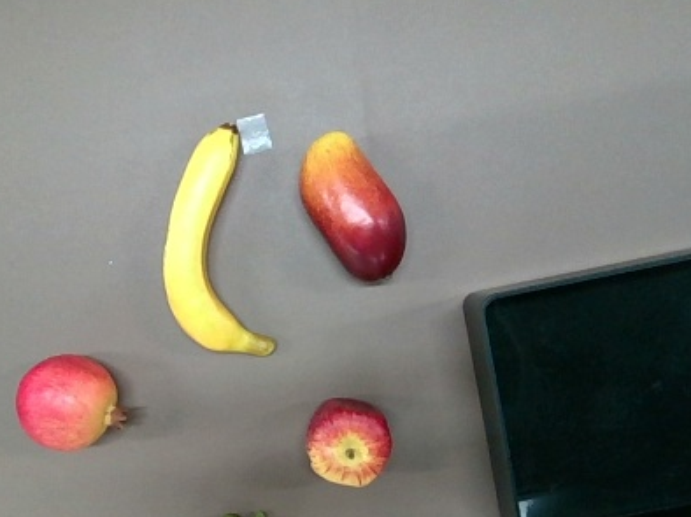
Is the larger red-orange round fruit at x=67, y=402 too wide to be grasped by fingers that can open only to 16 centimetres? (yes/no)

No

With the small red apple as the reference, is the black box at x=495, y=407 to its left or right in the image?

Right

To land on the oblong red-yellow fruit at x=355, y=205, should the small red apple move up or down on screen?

Up

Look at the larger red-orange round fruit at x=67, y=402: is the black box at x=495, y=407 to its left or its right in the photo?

Right

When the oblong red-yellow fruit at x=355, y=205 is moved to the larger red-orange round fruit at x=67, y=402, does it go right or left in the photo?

Left

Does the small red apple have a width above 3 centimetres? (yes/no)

Yes

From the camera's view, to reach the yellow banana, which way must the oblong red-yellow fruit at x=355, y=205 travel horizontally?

Left

